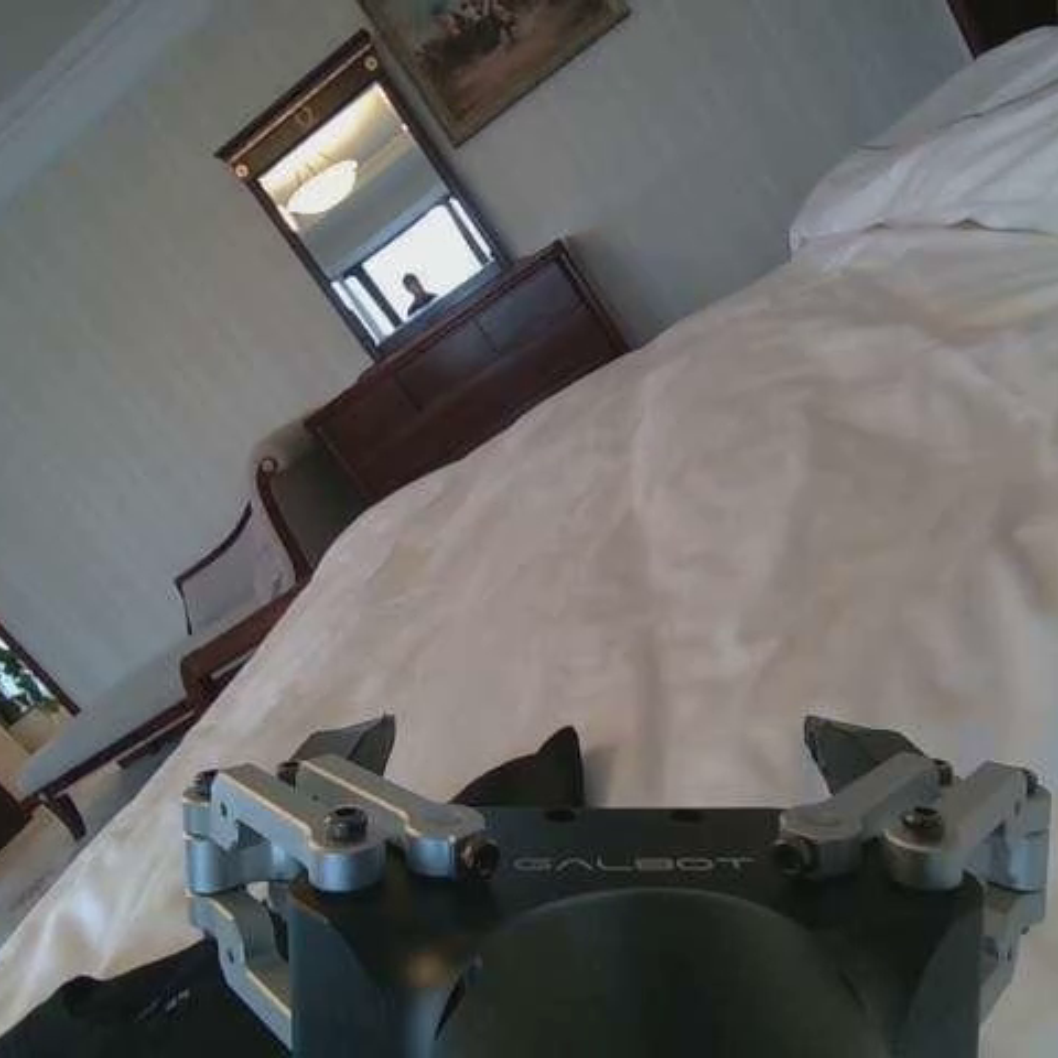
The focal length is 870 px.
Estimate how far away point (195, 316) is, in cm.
359.0
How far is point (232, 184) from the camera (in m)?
3.401
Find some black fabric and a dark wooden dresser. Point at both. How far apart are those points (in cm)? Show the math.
Black fabric: at (170, 1008), depth ≈ 44.0 cm
Dark wooden dresser: at (534, 331), depth ≈ 306.1 cm
Offset across the image ≈ 97.7 cm
Depth offset = 306.1 - 44.0 = 262.1 cm
Straight-line distance = √(offset across the image² + depth offset²) = √(97.7² + 262.1²) = 279.7 cm
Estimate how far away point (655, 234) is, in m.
3.362
